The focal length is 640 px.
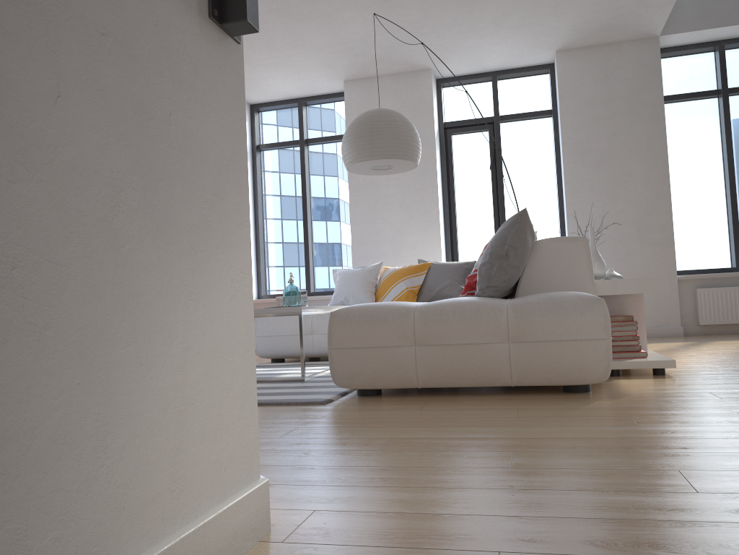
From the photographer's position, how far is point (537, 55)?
6.75 m

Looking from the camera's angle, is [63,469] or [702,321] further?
[702,321]

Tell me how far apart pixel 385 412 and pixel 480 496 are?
1169 mm

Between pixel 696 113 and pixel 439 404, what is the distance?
562 centimetres

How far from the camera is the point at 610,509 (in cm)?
121

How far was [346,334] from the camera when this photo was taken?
9.64 feet

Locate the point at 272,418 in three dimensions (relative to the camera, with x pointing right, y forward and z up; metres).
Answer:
(-0.38, 2.50, -0.55)

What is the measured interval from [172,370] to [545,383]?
211cm

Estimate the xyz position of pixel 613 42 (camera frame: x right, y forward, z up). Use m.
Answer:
(2.48, 6.51, 2.38)

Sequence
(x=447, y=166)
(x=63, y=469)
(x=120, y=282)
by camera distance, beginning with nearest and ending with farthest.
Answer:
1. (x=63, y=469)
2. (x=120, y=282)
3. (x=447, y=166)

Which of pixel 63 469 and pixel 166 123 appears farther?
pixel 166 123

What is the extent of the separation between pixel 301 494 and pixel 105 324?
78 cm

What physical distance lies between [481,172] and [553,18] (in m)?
1.86

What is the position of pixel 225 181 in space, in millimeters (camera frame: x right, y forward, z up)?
(-252, 1122, 169)

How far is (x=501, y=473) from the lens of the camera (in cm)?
151

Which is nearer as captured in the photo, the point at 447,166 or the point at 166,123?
the point at 166,123

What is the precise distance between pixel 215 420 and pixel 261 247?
6.87 meters

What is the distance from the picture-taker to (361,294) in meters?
5.78

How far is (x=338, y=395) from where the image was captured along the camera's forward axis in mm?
3007

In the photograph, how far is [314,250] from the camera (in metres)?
7.71

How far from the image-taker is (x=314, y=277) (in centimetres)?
770

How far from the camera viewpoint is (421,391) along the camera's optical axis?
3.09 m

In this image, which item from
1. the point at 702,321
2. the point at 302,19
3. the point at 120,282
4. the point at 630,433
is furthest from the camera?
the point at 702,321
